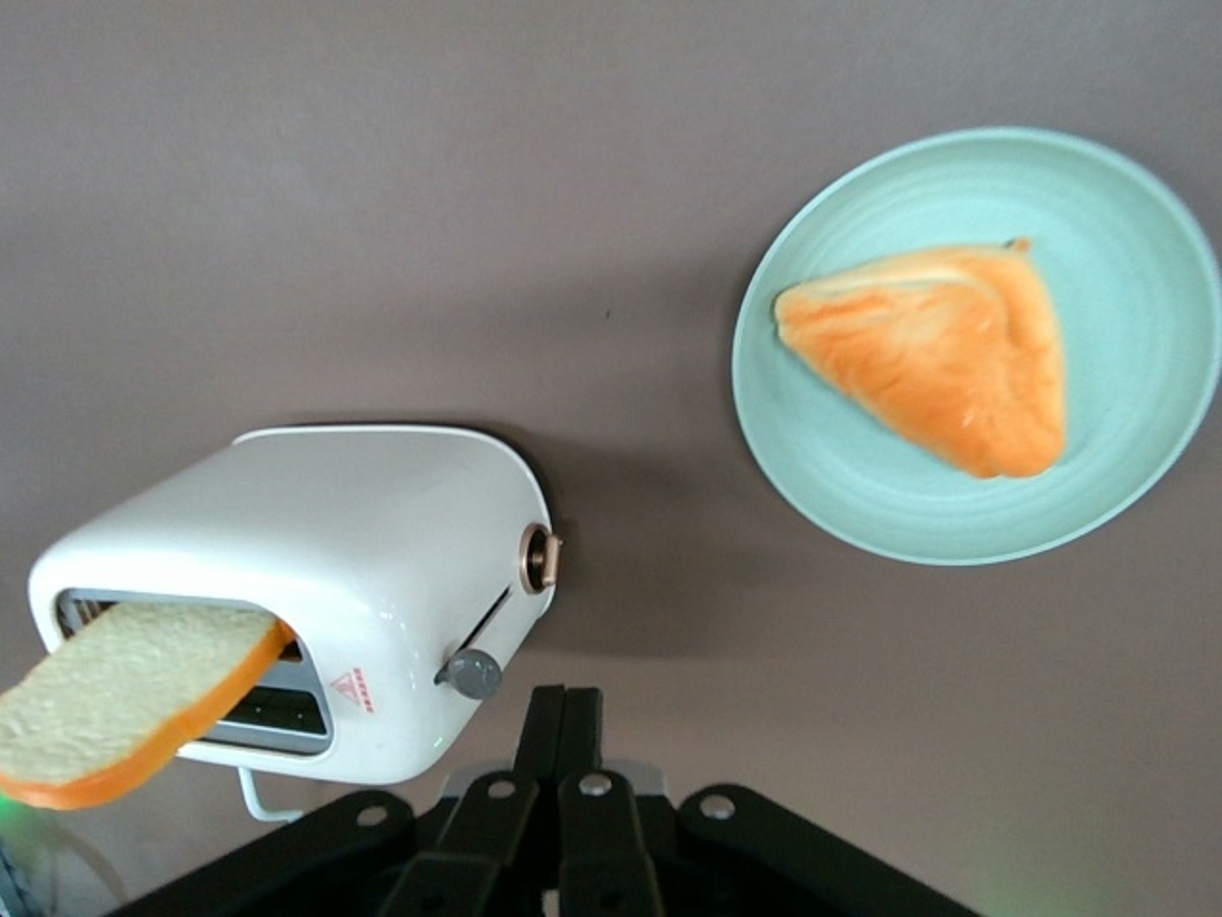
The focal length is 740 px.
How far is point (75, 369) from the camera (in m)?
0.506
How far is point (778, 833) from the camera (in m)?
0.096
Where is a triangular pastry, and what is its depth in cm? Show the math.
Pixel: (940, 350)
Endpoints: (819, 377), (1063, 354)
Apparent size = sqrt((1063 - 819)^2 + (377 - 354)^2) = 245 px
Physical size: about 10.3 cm
Distance from the camera = focal length * physical size / apparent size = 740 * 10.3 / 245 = 31.1 cm
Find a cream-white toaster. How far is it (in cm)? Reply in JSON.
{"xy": [314, 581], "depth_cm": 30.3}
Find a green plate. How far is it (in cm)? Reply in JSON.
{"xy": [821, 447], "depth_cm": 37.8}
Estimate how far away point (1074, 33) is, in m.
0.289
